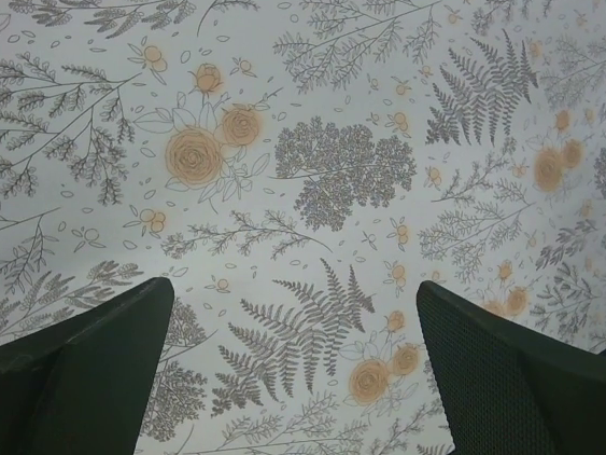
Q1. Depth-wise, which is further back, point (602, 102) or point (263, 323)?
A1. Point (602, 102).

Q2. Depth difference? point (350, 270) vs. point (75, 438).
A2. Approx. 0.266 m.

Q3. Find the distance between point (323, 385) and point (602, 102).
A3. Approx. 0.437 m.

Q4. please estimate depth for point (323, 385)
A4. Approx. 0.347 m.

